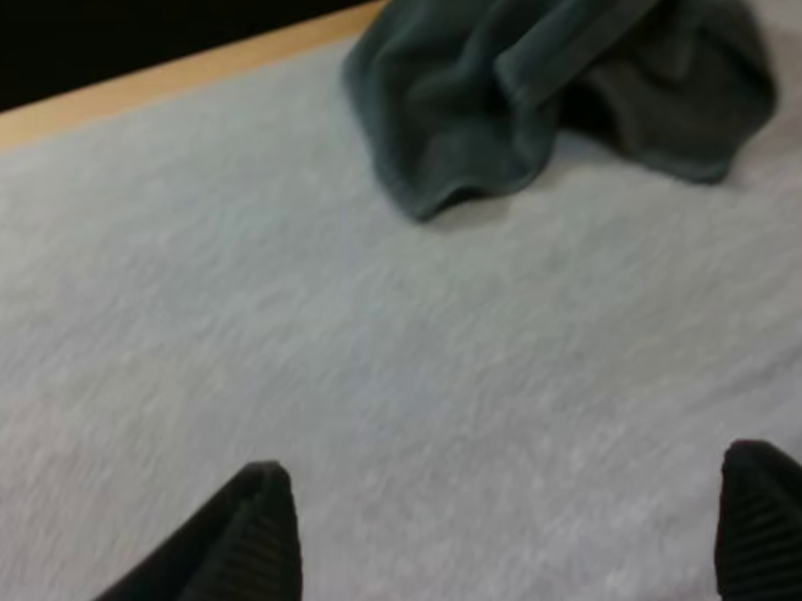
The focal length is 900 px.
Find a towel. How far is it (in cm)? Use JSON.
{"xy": [597, 36], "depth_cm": 54.1}
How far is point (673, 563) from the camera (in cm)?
36.2
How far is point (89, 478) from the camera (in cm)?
40.4
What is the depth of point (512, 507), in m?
0.384
